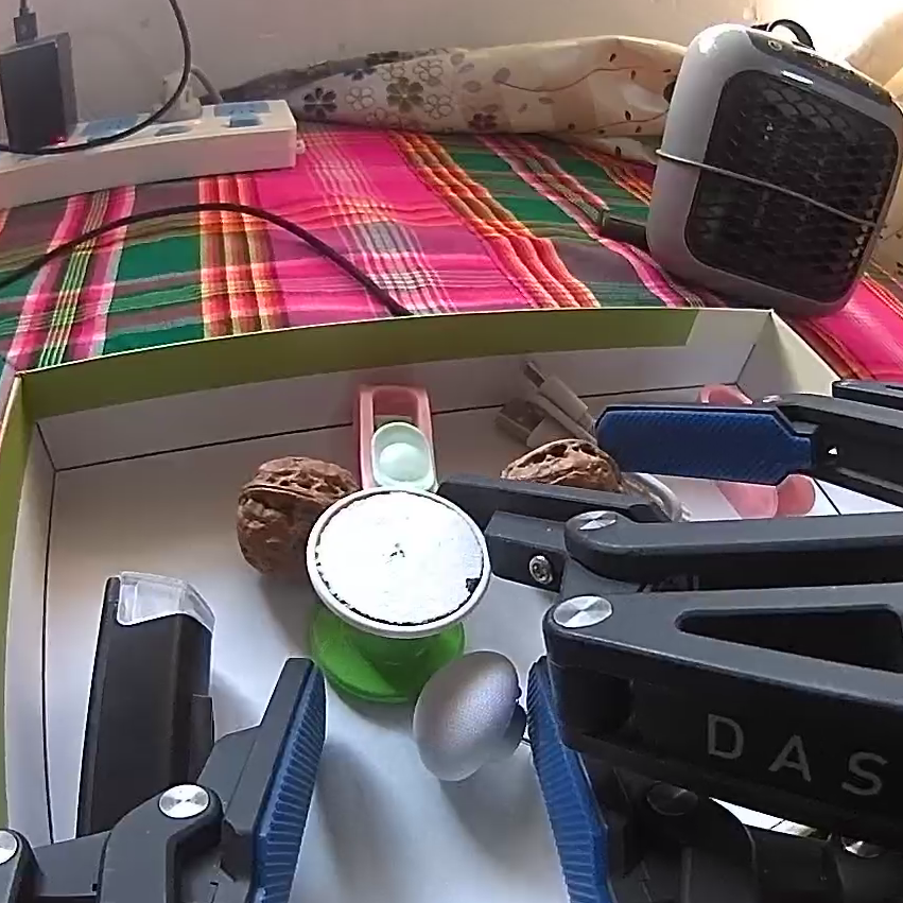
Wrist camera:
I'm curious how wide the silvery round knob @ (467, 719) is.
0.021 m
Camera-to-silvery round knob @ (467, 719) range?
0.108 m
